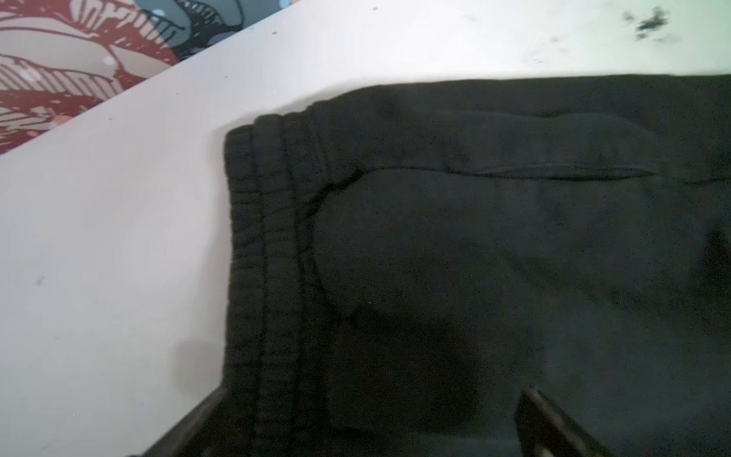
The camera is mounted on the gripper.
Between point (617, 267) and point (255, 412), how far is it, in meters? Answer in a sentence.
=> It's about 0.165 m.
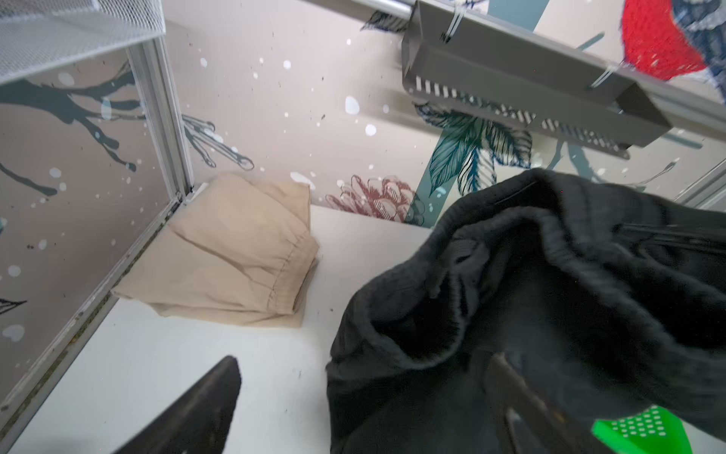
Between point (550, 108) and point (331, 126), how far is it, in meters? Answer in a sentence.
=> It's about 0.378 m.
